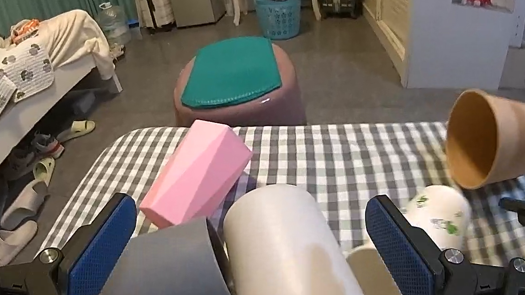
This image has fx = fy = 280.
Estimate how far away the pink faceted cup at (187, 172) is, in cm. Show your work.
Physical span ≈ 5.8 cm
Edges: (168, 159), (224, 198)
Span in the image = √((224 - 168)² + (198 - 159)²) = 68 px
Distance from the camera = focal length × physical span / span in the image = 280 × 5.8 / 68 = 23.9 cm
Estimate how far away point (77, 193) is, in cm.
28.5
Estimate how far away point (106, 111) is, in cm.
150.2
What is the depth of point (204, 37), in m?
2.245
